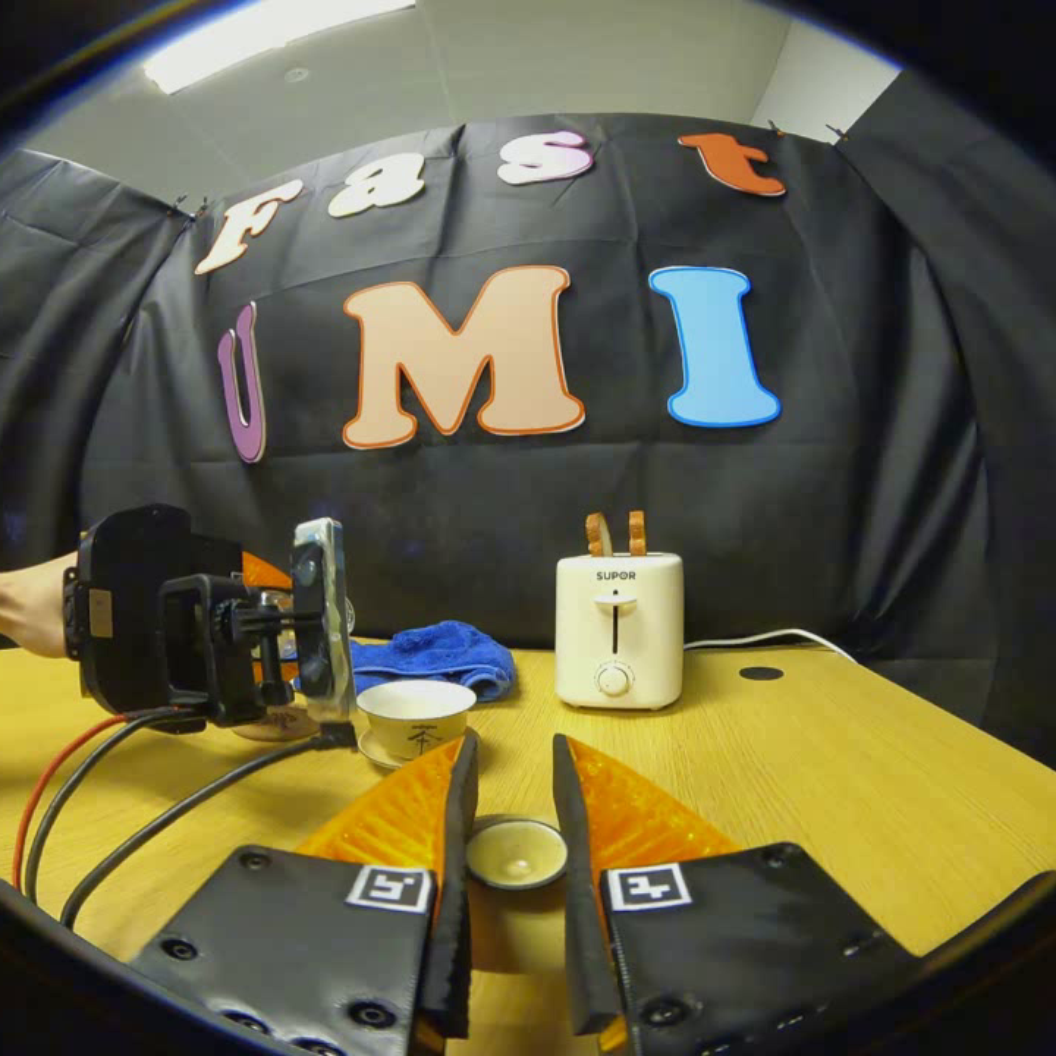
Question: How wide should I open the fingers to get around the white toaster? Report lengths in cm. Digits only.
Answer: 12.2

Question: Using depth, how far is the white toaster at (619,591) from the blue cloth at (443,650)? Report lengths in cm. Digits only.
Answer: 23.2

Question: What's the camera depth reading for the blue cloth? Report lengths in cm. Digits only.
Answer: 52.9

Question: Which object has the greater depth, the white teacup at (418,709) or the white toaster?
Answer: white toaster

